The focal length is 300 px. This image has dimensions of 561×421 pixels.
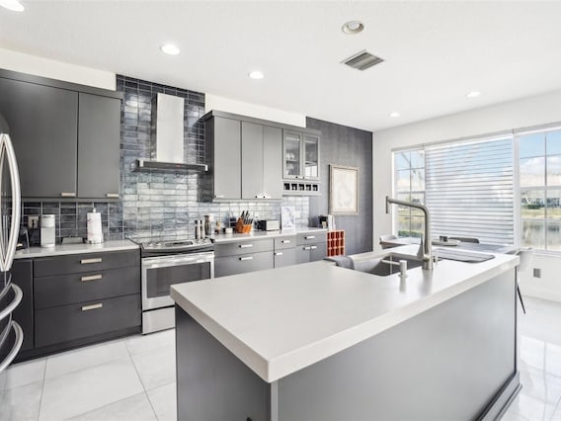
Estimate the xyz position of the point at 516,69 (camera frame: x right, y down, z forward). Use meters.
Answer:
(2.52, -1.51, 3.19)

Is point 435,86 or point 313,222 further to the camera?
point 313,222

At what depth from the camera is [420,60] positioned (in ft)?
9.85

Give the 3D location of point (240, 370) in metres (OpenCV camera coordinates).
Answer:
(-0.12, 0.47, 0.89)

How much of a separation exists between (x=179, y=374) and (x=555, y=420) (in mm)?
2199

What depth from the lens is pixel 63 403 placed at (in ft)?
6.49

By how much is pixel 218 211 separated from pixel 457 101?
144 inches

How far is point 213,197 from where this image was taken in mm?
3635

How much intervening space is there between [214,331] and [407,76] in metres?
3.48

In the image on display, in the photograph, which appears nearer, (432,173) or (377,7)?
(377,7)

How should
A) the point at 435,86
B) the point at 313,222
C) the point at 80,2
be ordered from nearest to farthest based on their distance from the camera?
the point at 80,2 < the point at 435,86 < the point at 313,222

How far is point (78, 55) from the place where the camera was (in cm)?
288

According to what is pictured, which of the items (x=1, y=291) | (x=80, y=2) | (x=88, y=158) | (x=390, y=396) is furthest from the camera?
(x=88, y=158)

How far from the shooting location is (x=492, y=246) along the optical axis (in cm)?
290

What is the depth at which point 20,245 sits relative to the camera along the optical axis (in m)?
2.61

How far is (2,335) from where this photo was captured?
1.64 meters

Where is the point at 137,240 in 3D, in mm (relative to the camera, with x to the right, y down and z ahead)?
(-1572, 333, 3335)

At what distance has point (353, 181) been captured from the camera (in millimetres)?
5596

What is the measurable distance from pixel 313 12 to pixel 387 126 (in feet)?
12.2

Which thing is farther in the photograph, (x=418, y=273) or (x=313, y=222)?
(x=313, y=222)

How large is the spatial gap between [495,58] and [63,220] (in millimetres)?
4572

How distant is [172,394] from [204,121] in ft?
9.79

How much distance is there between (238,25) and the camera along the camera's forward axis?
242cm
